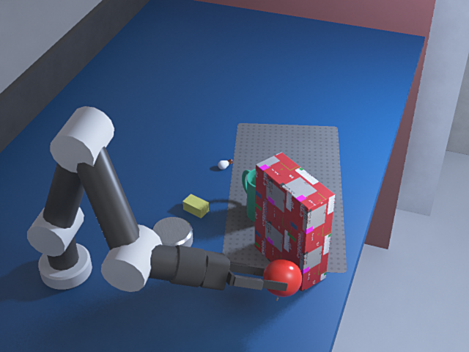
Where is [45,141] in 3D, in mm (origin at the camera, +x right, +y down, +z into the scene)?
(-465, -86, 1725)

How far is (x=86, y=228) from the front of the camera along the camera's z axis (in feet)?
4.89

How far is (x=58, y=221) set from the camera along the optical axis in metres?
1.26

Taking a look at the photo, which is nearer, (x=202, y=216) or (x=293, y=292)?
(x=293, y=292)

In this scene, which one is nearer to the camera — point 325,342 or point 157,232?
point 325,342

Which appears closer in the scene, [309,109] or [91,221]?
[91,221]

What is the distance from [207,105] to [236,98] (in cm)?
8.3

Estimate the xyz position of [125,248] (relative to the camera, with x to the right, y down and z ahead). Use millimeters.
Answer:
(-176, 118, 1128)

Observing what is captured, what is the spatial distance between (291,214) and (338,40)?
97.3 centimetres

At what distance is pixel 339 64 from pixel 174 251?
3.315ft

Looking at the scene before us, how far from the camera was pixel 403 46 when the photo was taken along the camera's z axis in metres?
2.06

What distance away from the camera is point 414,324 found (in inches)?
95.37

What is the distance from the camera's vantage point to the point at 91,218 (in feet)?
4.96

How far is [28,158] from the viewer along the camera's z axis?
5.496 ft

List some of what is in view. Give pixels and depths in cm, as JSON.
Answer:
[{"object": "box", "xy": [293, 217], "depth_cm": 126.3}, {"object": "can", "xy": [174, 232], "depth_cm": 143.0}]

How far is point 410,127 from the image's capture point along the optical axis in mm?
2321

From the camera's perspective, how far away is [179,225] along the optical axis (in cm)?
144.5

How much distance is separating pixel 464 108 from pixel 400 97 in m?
1.26
